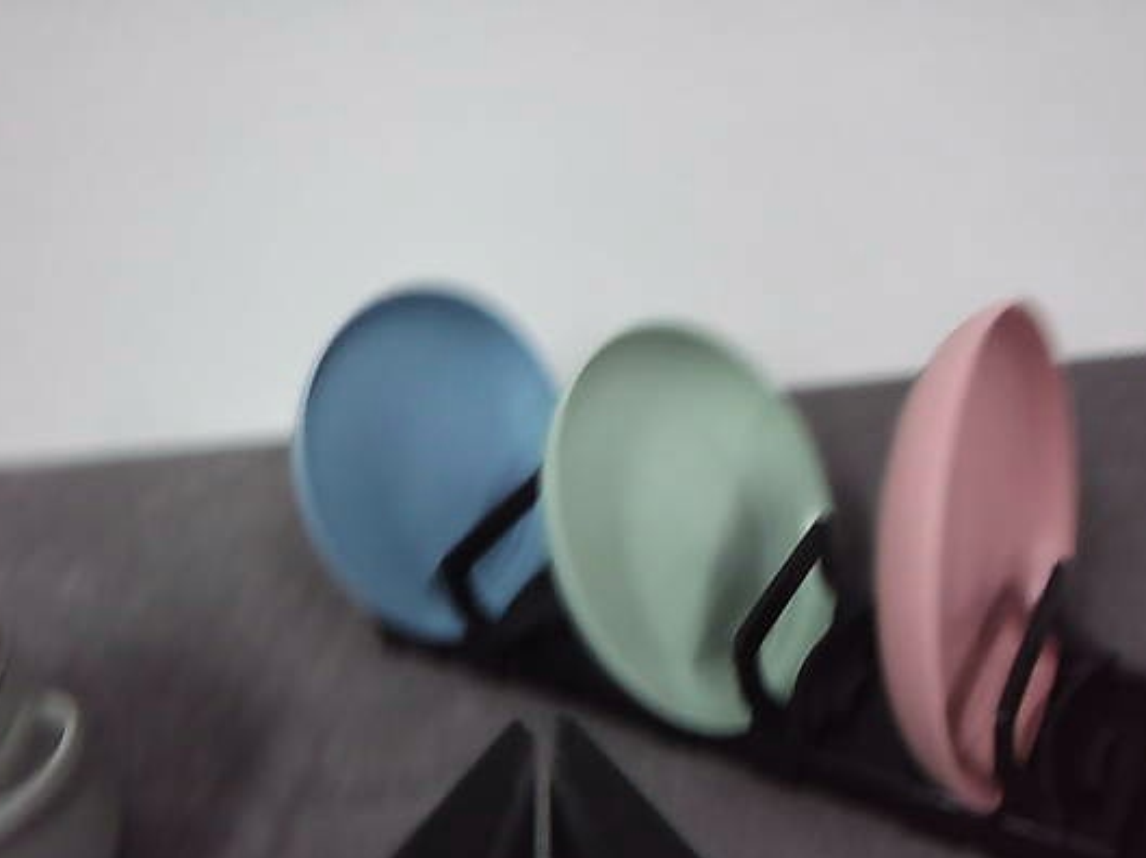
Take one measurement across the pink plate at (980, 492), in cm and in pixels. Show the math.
True span ≈ 17.5 cm
Edges: (927, 772), (1020, 306)
Span in pixels = √((1020 − 927)² + (772 − 306)²) = 475 px
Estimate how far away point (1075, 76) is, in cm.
62.2
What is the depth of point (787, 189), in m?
0.690
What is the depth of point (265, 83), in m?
0.721
